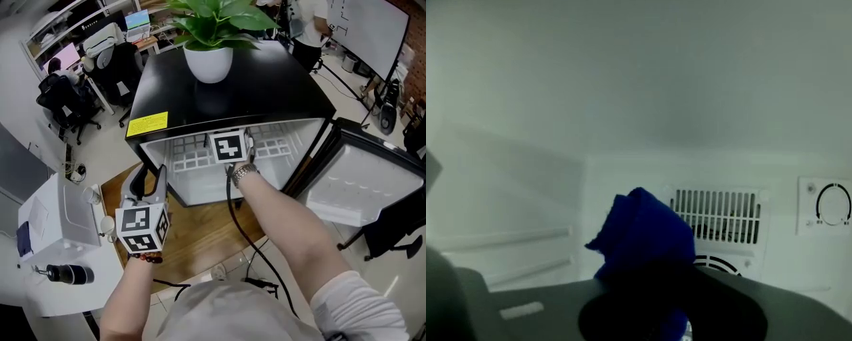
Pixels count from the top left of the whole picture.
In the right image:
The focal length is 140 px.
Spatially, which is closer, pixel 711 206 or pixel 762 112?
pixel 762 112

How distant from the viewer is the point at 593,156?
0.19 m

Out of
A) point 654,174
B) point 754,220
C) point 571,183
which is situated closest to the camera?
point 754,220

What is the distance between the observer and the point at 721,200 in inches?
4.39

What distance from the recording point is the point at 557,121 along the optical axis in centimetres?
10.9

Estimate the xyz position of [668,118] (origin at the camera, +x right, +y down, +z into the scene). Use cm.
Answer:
(1.9, -3.4, 9.3)

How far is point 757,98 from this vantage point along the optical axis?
0.175 feet

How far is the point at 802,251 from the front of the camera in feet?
0.20

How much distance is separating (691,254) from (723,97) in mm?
98

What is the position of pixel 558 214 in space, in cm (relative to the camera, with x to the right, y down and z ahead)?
(-10.3, 5.1, 17.4)

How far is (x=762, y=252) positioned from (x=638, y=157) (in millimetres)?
155

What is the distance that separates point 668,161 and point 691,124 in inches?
2.17

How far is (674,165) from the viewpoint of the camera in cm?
14.1

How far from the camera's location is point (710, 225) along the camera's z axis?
0.11 metres

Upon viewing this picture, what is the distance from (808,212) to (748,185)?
0.06m

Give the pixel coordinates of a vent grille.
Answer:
[716,216]

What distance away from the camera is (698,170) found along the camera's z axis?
12.7cm

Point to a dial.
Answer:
[833,205]

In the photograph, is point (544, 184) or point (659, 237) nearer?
point (659, 237)
